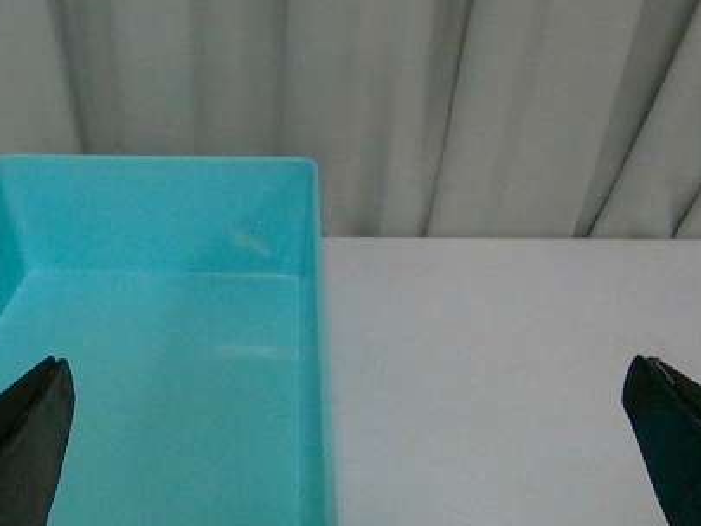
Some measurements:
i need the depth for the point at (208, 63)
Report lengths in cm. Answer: Approximately 50.1 cm.
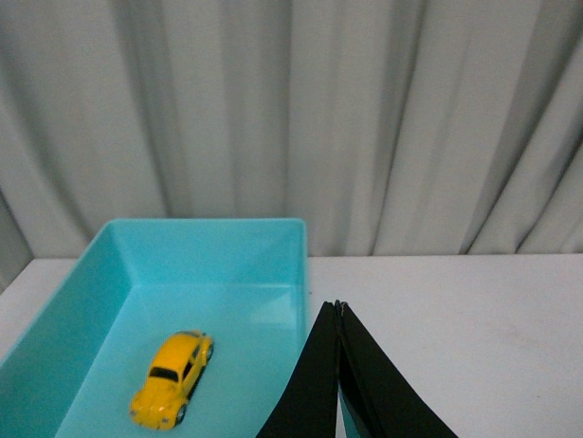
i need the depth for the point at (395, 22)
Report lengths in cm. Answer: Approximately 38.1 cm.
